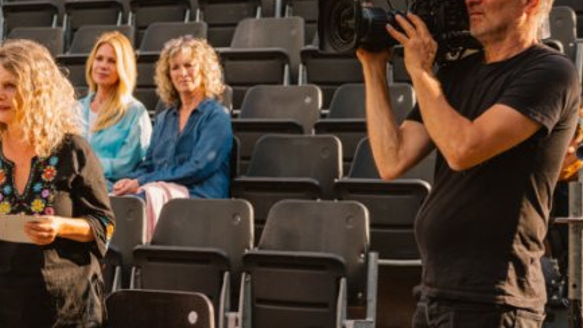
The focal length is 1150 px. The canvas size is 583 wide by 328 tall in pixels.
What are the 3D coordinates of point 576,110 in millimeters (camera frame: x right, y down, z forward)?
(512, -95, 2105)

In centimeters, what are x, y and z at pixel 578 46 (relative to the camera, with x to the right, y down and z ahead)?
(122, -50, 498)

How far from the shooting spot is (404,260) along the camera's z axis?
4.09 m

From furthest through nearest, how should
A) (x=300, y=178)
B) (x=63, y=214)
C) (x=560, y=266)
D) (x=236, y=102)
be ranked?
(x=236, y=102), (x=300, y=178), (x=560, y=266), (x=63, y=214)

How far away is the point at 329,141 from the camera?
444 centimetres

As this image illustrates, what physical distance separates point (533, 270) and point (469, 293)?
14 cm

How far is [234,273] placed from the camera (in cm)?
388

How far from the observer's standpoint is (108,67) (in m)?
4.51

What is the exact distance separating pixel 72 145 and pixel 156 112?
2.31 m

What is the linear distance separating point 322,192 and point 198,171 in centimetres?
48

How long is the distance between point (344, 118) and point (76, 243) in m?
2.36

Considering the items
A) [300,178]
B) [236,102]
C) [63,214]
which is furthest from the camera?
[236,102]

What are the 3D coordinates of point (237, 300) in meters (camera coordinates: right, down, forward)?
(-0.18, 0.46, 3.86)

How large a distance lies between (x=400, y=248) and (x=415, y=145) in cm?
194

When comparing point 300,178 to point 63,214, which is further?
point 300,178

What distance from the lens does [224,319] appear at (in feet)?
12.2

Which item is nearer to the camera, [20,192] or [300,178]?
[20,192]

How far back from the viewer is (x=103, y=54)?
14.7 feet

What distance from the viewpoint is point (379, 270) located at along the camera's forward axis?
13.4ft

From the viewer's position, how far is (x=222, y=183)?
14.6 ft

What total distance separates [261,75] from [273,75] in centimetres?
6

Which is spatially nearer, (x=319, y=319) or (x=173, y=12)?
(x=319, y=319)

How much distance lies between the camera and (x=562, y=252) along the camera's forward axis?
3.66 m
